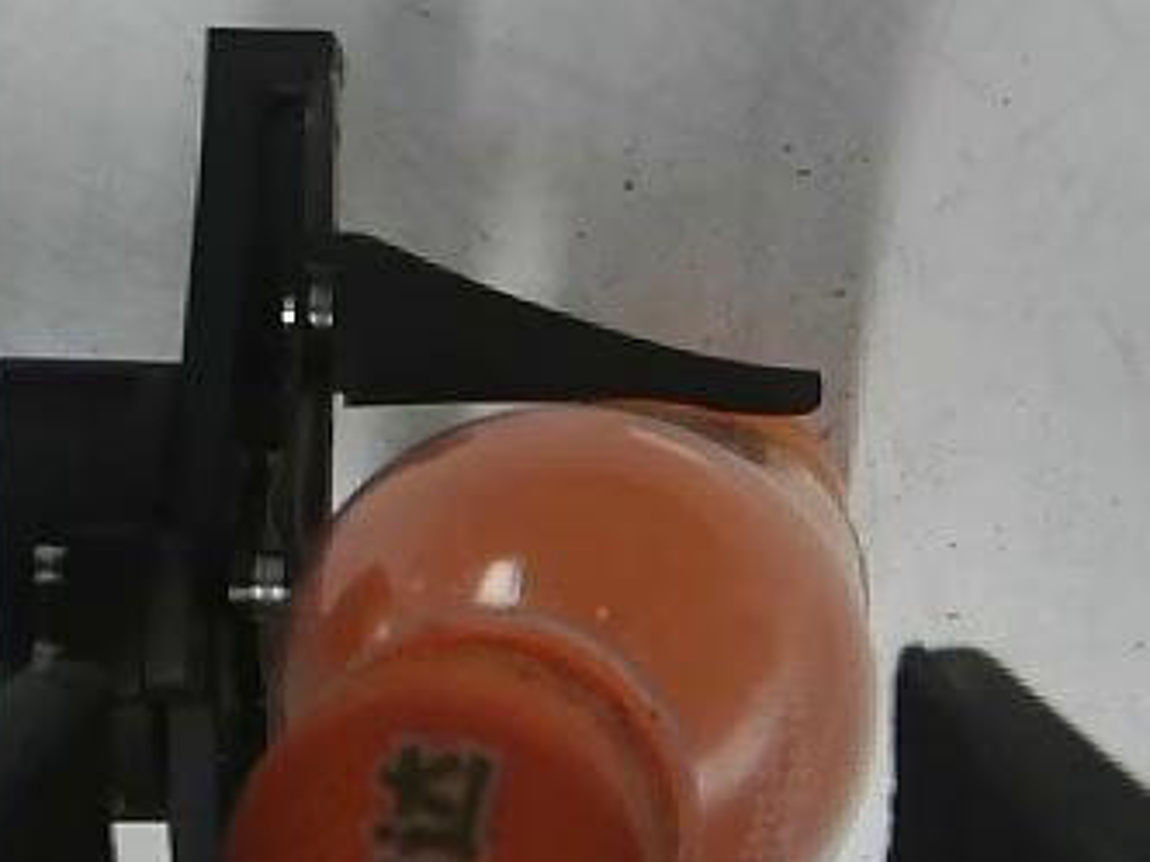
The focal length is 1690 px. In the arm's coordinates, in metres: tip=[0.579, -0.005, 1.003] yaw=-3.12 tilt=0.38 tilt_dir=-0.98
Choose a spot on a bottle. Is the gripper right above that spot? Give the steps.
Bottle: at (562, 763)
Going straight down, the gripper lands at: (504, 788)
Error right in the picture ≈ 0.006 m
Error up in the picture ≈ 0.007 m
Picture right, in the arm's axes = (cos(yaw), sin(yaw)) = (cos(-3.12), sin(-3.12)) = (-1.000, -0.022)
Picture up, in the arm's axes = (-sin(yaw), cos(yaw)) = (0.022, -1.000)
Move = error right × picture right + error up × picture up = 0.006 × (-1.000, -0.022) + 0.007 × (0.022, -1.000) = (-0.006, -0.007) m
Goal = tip + move = (0.579, -0.005) + (-0.006, -0.007) = (0.573, -0.012) m
Length of the move = √((-0.006)² + (-0.007)²) = 0.009 m
Lined up (within 0.02 m)? 0.009 < 0.02, so yes
